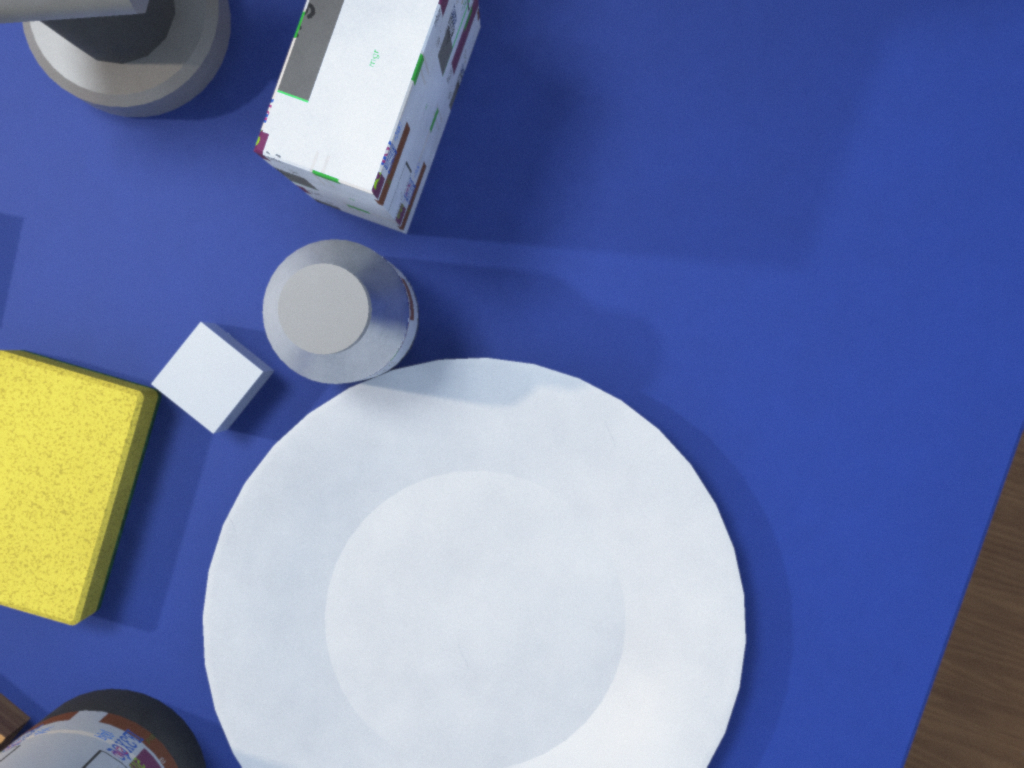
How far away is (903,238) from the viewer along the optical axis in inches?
25.36

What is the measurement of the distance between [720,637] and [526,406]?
0.390 feet

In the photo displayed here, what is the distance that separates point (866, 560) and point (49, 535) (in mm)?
324

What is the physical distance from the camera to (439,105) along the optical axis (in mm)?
588

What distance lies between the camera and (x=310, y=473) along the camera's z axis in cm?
62.9

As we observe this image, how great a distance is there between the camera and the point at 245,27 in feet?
2.10

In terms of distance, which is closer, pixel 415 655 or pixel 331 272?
pixel 331 272

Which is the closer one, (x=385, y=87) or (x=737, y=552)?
(x=385, y=87)

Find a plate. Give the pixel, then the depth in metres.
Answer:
(474,584), 0.642 metres

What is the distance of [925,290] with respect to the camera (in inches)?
25.37

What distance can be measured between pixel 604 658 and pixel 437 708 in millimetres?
70

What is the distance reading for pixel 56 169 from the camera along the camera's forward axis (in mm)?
642

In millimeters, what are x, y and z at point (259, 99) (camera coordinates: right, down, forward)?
(-102, -115, 642)

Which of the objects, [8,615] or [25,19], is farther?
[8,615]

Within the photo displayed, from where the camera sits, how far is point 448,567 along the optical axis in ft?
2.11

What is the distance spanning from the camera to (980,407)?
0.65m

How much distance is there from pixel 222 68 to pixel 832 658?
34.4 centimetres

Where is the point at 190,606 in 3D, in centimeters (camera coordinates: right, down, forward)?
(-13.1, 9.0, 64.6)
